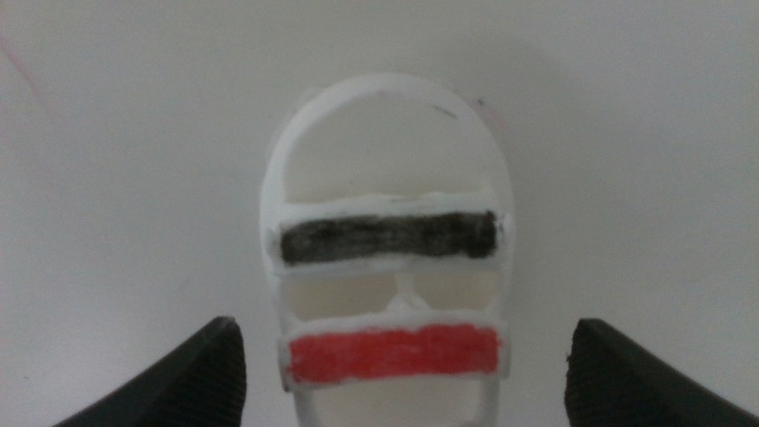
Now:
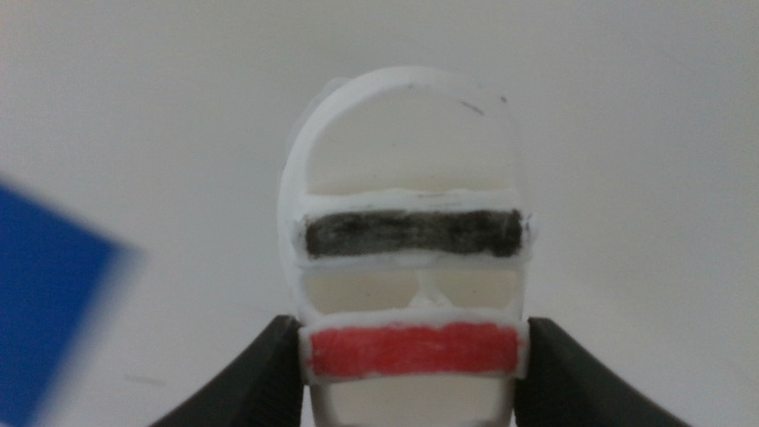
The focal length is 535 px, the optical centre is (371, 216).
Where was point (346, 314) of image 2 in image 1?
moved
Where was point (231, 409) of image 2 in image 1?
on the gripper
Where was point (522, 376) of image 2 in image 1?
on the gripper
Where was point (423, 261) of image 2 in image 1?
moved
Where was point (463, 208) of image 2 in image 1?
moved
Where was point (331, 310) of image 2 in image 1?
moved
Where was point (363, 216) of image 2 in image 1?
moved
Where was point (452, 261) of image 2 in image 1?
moved
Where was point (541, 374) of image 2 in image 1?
on the gripper
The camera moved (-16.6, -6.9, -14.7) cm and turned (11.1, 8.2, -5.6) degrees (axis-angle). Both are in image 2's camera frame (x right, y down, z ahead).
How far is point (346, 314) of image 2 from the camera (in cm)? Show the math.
Match in image 1: it moved, so can't triangulate
Depth by eye ≈ 9.9 cm
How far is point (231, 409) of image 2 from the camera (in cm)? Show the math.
Match in image 1: it moves with the camera, so can't triangulate
Depth by eye ≈ 7.8 cm
